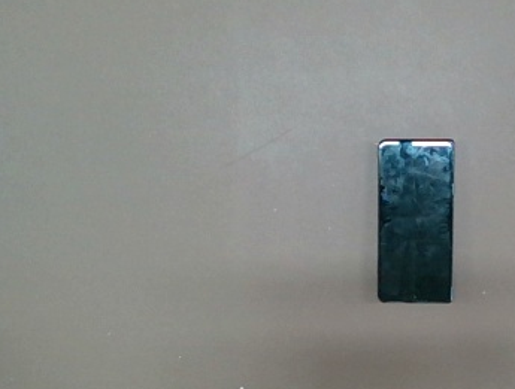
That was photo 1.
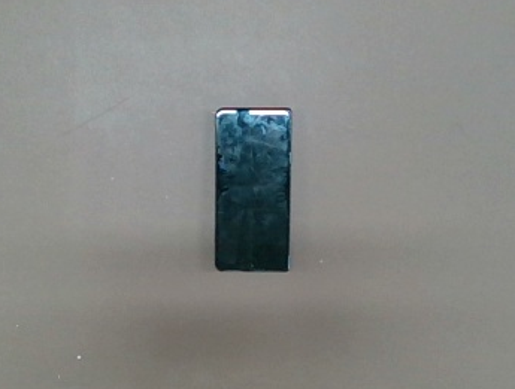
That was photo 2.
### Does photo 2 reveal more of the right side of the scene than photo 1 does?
Yes

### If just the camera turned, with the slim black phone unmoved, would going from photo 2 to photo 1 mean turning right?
No

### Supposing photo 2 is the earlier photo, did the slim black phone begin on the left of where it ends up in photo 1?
Yes

